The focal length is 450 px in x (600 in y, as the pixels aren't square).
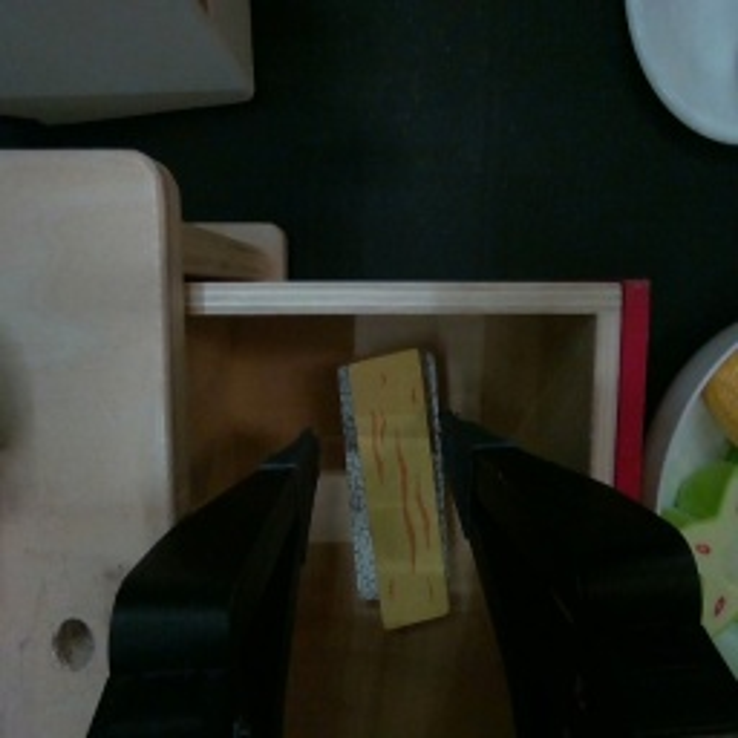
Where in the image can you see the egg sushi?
(402, 485)

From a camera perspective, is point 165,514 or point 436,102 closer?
point 165,514

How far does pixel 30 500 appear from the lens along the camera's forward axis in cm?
9.1

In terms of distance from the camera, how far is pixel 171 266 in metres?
0.090

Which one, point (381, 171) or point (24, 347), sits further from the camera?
point (381, 171)

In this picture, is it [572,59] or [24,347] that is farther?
[572,59]

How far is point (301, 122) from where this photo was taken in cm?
19.1

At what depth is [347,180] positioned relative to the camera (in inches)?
7.54

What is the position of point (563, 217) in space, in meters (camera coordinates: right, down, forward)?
(0.081, -0.049, 0.188)

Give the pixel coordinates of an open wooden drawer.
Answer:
(549,376)

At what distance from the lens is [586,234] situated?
0.618ft

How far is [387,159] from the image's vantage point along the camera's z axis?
0.623ft

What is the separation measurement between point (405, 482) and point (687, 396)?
0.107 m

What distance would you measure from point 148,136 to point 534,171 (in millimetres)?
165

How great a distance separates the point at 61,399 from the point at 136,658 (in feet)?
0.143

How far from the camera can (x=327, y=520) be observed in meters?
0.189

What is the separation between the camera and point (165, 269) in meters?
0.088

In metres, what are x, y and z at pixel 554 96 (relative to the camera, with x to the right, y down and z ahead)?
(0.076, -0.085, 0.185)

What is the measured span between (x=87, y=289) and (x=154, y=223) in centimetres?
1.6
